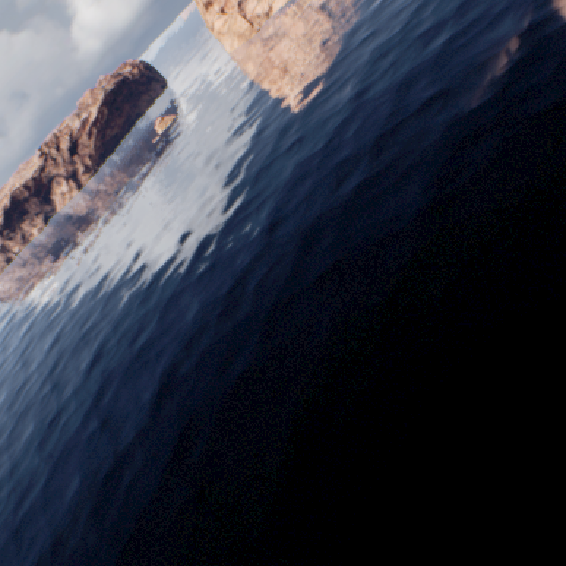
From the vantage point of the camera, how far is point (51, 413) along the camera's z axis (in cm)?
5674

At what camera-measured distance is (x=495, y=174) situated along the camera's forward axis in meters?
32.0

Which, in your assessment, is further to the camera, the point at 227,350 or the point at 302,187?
the point at 302,187

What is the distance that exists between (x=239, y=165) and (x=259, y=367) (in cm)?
4118

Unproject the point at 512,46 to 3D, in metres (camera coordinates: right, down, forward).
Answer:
(19.36, -19.48, 41.36)

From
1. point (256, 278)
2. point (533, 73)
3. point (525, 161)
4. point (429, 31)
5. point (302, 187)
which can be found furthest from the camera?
point (429, 31)

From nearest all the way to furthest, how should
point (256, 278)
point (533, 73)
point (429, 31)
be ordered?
point (533, 73) → point (256, 278) → point (429, 31)

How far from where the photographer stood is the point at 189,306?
166ft

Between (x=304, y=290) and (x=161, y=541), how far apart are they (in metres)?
21.0

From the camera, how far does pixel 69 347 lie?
68.1 meters

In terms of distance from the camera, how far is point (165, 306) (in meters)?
54.7

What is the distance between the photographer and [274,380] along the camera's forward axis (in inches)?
1298

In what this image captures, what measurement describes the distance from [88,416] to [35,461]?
8673 mm

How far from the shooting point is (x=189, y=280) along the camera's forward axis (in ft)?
181

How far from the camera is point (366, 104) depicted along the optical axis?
53769mm

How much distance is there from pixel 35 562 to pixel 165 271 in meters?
35.0

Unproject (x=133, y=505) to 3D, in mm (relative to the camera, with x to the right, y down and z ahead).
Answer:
(-11296, 16920, 34183)

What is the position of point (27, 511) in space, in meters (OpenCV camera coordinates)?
(-25.04, 22.49, 44.80)

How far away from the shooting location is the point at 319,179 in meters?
49.5

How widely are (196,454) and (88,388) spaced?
2631 cm

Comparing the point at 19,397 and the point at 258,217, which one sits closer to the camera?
the point at 258,217

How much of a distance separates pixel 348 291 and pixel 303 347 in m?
5.23
